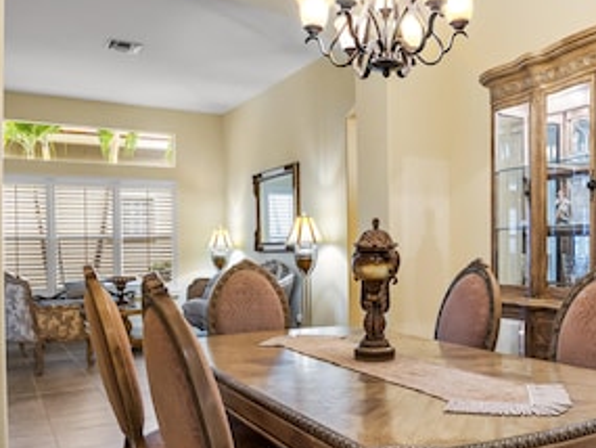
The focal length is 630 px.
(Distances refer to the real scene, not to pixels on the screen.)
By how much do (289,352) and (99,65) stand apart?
546 cm

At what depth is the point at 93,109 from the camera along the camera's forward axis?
339 inches

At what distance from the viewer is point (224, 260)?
28.7 feet

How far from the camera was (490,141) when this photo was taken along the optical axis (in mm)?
3621

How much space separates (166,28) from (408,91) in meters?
2.69

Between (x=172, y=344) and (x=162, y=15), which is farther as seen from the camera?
(x=162, y=15)

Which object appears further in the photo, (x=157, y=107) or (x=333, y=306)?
(x=157, y=107)

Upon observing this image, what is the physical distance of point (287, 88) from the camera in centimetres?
731

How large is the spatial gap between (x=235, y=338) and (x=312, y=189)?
4.04 meters

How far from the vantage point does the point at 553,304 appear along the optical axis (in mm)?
2904

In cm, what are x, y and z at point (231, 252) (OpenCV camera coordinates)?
(-86, 40, 873)

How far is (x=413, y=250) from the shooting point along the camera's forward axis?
4095 millimetres

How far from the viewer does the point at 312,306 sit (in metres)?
6.66

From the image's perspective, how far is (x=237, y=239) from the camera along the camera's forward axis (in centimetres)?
871

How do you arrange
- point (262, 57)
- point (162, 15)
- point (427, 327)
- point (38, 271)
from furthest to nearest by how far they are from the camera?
point (38, 271) > point (262, 57) > point (162, 15) > point (427, 327)

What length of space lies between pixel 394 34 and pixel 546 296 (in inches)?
59.0

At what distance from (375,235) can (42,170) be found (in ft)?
24.2

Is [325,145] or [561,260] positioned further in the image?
[325,145]

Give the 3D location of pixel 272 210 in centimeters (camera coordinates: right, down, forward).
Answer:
(-26, -16, 767)

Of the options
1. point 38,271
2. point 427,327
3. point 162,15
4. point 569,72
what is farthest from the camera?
point 38,271

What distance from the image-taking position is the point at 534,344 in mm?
2990

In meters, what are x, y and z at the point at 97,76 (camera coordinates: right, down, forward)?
(-2.19, -1.64, 7.46)

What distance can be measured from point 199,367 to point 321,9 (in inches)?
69.2
